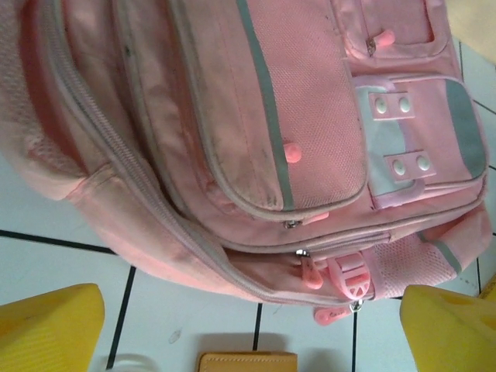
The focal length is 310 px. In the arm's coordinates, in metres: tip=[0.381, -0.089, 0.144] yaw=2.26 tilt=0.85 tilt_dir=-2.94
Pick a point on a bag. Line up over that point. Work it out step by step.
Bag: at (283, 151)
Where the gripper would land: (157, 283)
Gap right in the picture ≈ 0.062 m
Gap up in the picture ≈ 0.085 m
Picture right, in the arm's axes = (cos(yaw), sin(yaw)) = (cos(2.26), sin(2.26)) = (-0.636, 0.772)
Picture up, in the arm's axes = (-sin(yaw), cos(yaw)) = (-0.772, -0.636)
Move = gap right × picture right + gap up × picture up = 0.062 × (-0.636, 0.772) + 0.085 × (-0.772, -0.636) = (-0.105, -0.006) m
New position = tip + move = (0.381, -0.089) + (-0.105, -0.006) = (0.276, -0.095) m
Length of the move = √((-0.105)² + (-0.006)²) = 0.105 m
Lined up before moving (within 0.02 m)? 0.105 ≥ 0.02, so no
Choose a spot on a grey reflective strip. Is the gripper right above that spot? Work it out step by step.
Grey reflective strip: at (463, 118)
Where the gripper would land: (157, 283)
Gap right in the picture ≈ 0.295 m
Gap up in the picture ≈ 0.164 m
Picture right, in the arm's axes = (cos(yaw), sin(yaw)) = (cos(2.26), sin(2.26)) = (-0.636, 0.772)
Picture up, in the arm's axes = (-sin(yaw), cos(yaw)) = (-0.772, -0.636)
Move = gap right × picture right + gap up × picture up = 0.295 × (-0.636, 0.772) + 0.164 × (-0.772, -0.636) = (-0.314, 0.123) m
New position = tip + move = (0.381, -0.089) + (-0.314, 0.123) = (0.067, 0.034) m
Length of the move = √((-0.314)² + 0.123²) = 0.337 m
Lined up (within 0.02 m)? 0.337 ≥ 0.02, so no
